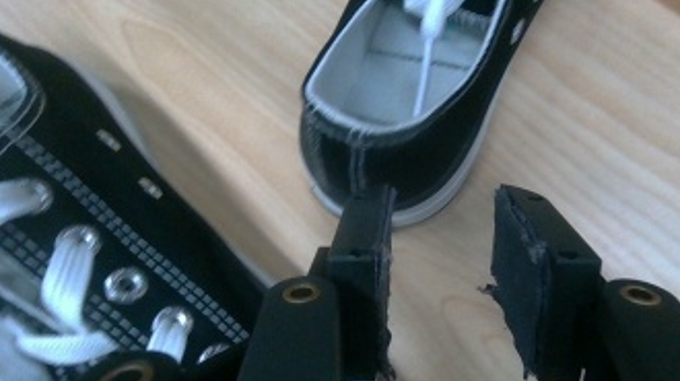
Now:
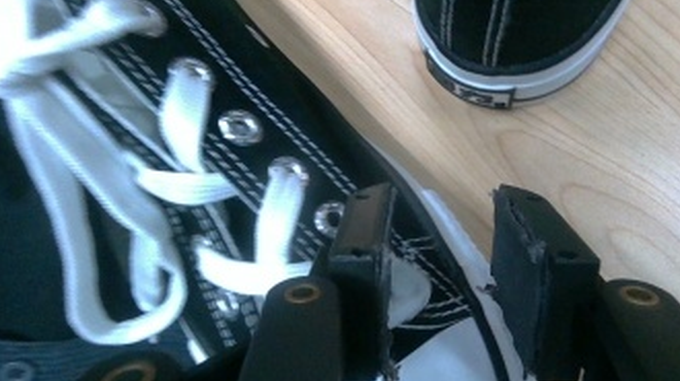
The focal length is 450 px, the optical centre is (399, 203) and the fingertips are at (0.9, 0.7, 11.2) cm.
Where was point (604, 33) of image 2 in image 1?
[469, 161]
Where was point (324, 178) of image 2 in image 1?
[208, 323]
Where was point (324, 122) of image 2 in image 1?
[213, 265]
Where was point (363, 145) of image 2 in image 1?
[252, 281]
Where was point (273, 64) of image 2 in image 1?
[163, 215]
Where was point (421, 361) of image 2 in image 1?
out of view
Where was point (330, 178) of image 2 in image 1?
[214, 322]
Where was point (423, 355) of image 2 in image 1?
out of view
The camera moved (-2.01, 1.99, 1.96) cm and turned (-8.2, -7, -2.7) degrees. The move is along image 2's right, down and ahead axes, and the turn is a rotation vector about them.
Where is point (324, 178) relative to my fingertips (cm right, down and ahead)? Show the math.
Same point in image 1: (208, 323)
Lens distortion: small
Corrected for the turn = (208, 323) rotated by (8.2, 7, 2.7) degrees = (270, 245)
Parallax in y = 245 − 178 = 67 px
Pixels from centre = 245 − 203 = 42 px
Depth = (focal length × move down − pixels from centre × move ahead) ÷ parallax = (450 × 1.99 − 42 × 1.96) ÷ 67 = (895.5 − 82.32) ÷ 67 = 813.18 ÷ 67 = 12.1 cm
Right of the camera = (x − centre x) × depth ÷ focal length = (324 − 399) × 12.1 ÷ 450 = -2.0 cm
Down from the camera = (y − centre y) × depth ÷ focal length = (178 − 203) × 12.1 ÷ 450 = -0.7 cm
Offset = (right, down, depth) − fingertips = (-2.0, -0.7, 12.1) − (0.9, 0.7, 11.2) = (-2.9, -1.4, 0.9) cm
Is that point where the fingertips would close? maybe
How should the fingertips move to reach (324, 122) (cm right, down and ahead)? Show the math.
Same point in image 1: (213, 265)
Lens distortion: small
Corrected for the turn = (213, 265) rotated by (8.2, 7, 2.7) degrees = (275, 192)
Parallax in y = 192 − 122 = 70 px
Pixels from centre = 192 − 203 = -11 px
Depth = (focal length × move down − pixels from centre × move ahead) ÷ parallax = (450 × 1.99 − (-11) × 1.96) ÷ 70 = (895.5 − (-21.56)) ÷ 70 = 917.06 ÷ 70 = 13.1 cm
Right of the camera = (x − centre x) × depth ÷ focal length = (324 − 399) × 13.1 ÷ 450 = -2.2 cm
Down from the camera = (y − centre y) × depth ÷ focal length = (122 − 203) × 13.1 ÷ 450 = -2.4 cm
Offset = (right, down, depth) − fingertips = (-2.2, -2.4, 13.1) − (0.9, 0.7, 11.2) = (-3.1, -3.1, 1.9) cm
Is that point where the fingertips would close? no
